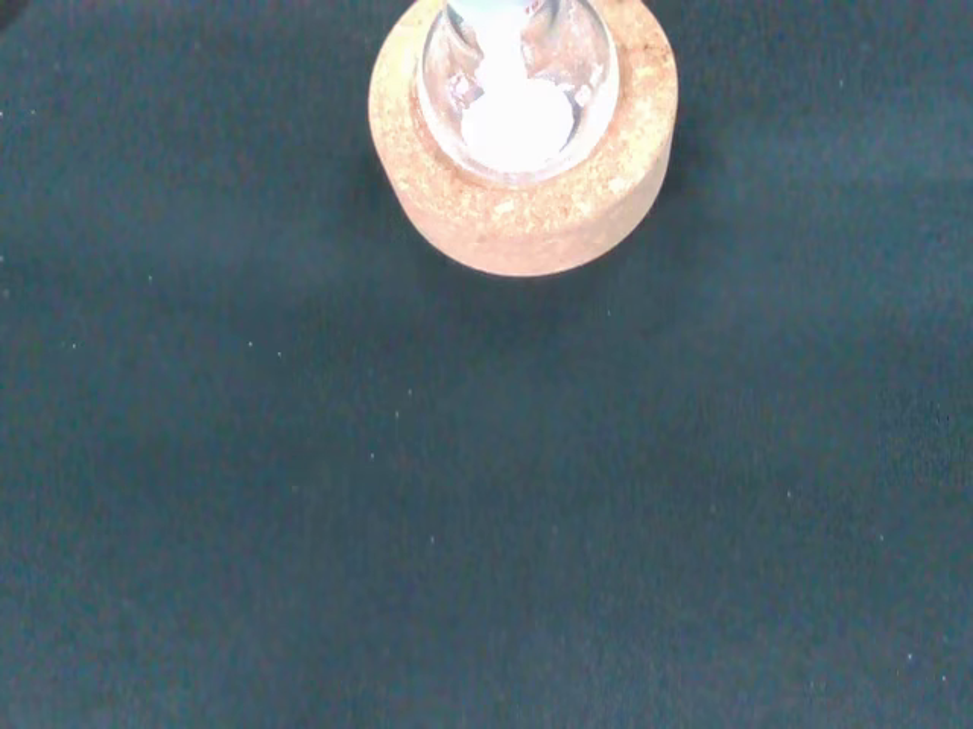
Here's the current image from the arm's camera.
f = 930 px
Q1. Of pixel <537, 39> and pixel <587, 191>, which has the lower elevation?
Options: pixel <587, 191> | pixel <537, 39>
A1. pixel <587, 191>

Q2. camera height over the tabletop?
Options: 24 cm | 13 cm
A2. 24 cm

